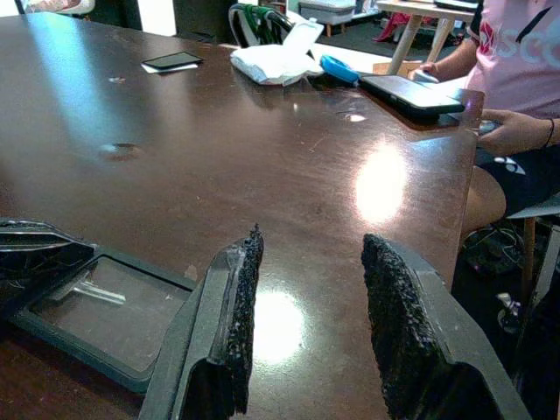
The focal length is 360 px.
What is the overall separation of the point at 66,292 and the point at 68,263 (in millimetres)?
24

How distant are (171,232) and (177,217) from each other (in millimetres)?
20

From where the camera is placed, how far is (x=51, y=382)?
0.536 ft

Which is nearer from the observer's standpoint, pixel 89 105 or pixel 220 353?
pixel 220 353

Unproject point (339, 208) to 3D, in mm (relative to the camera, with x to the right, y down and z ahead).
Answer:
(49, 4, 285)

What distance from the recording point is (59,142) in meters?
0.383

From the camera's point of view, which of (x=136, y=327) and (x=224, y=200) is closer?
(x=136, y=327)

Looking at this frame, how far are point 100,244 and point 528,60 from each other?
2.885 feet

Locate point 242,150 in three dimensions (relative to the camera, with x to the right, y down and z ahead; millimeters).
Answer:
(-38, -57, 376)

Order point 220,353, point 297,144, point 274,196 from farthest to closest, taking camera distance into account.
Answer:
point 297,144 > point 274,196 > point 220,353

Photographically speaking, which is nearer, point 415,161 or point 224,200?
point 224,200

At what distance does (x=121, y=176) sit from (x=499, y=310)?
98.4 centimetres

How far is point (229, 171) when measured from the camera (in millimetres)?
334

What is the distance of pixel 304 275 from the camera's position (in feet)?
0.732

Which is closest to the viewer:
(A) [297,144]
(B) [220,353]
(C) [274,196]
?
(B) [220,353]

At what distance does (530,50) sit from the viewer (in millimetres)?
739

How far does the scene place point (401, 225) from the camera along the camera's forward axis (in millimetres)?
268

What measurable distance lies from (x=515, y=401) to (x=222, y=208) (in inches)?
9.40

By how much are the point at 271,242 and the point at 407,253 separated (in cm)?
15.8

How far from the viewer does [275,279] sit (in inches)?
8.64

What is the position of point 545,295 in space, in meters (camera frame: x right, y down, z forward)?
(0.663, 0.228, 0.883)

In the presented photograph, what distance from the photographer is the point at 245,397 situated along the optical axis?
2.99 inches

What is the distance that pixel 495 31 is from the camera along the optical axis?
0.785 m
